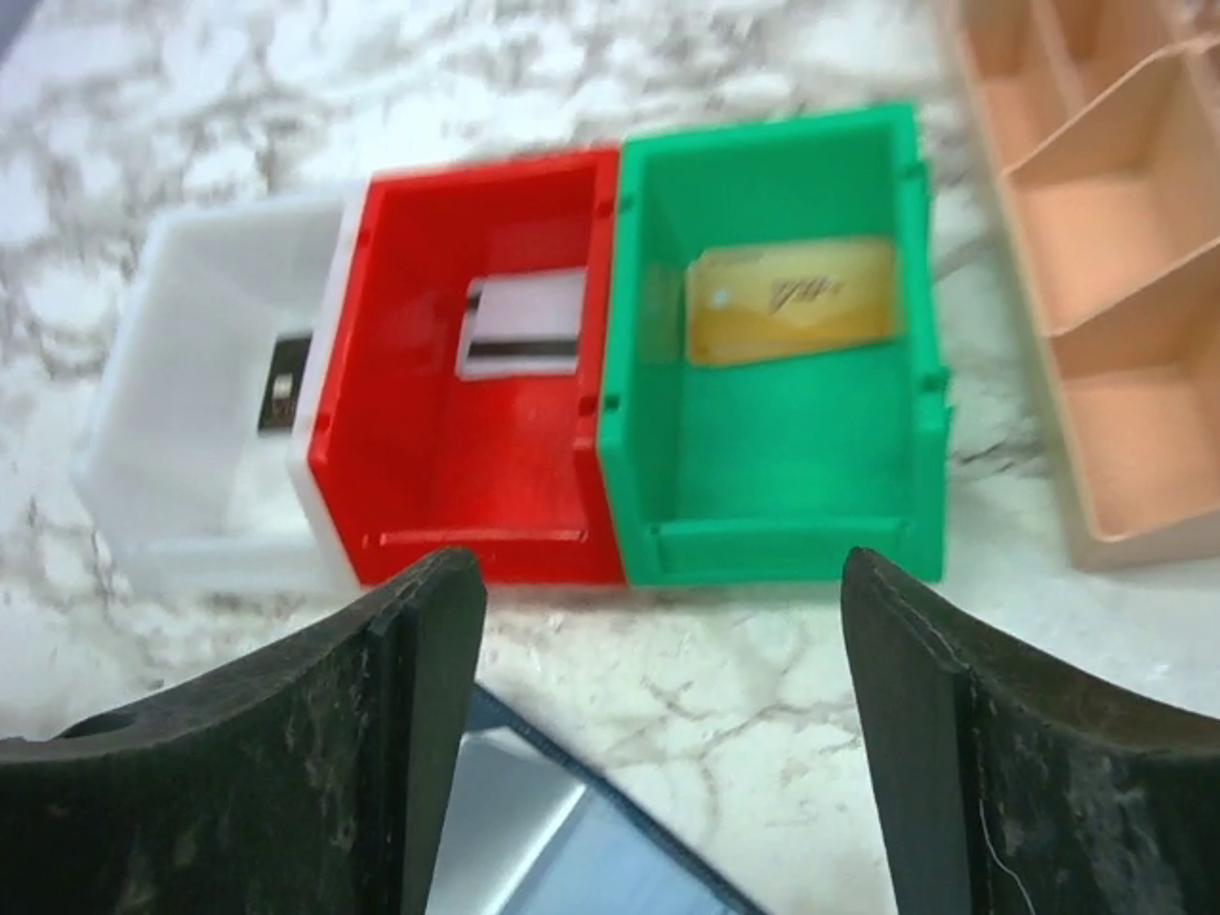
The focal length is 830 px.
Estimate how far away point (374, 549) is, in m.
0.38
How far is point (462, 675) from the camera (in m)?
0.14
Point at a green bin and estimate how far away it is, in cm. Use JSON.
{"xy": [774, 458], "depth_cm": 37.4}
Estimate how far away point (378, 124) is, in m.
0.53
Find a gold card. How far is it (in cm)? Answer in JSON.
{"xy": [797, 296], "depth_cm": 39.6}
